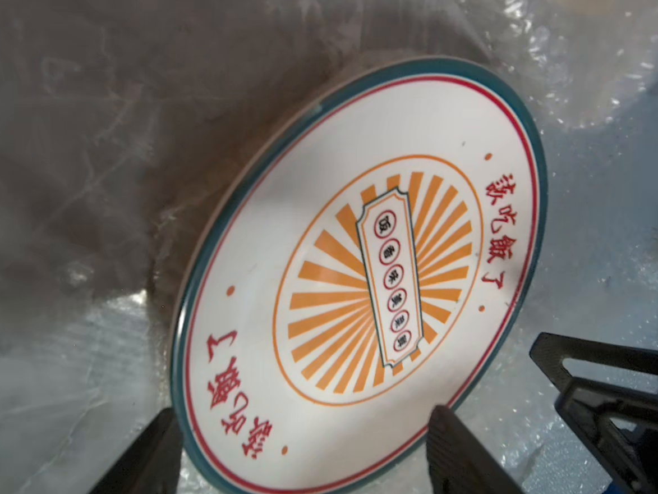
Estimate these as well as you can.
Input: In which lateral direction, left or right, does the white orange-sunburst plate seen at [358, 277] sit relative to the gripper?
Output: right
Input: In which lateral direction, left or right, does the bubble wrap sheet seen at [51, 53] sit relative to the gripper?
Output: left
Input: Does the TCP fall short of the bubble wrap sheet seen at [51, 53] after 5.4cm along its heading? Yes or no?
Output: no
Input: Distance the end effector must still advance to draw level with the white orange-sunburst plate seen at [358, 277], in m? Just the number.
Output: 0.063
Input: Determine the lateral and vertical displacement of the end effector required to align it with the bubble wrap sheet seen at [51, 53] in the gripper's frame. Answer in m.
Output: 0.059 left, then 0.080 up
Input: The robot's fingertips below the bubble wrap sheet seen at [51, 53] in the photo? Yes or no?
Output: yes
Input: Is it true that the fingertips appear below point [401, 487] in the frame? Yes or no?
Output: no
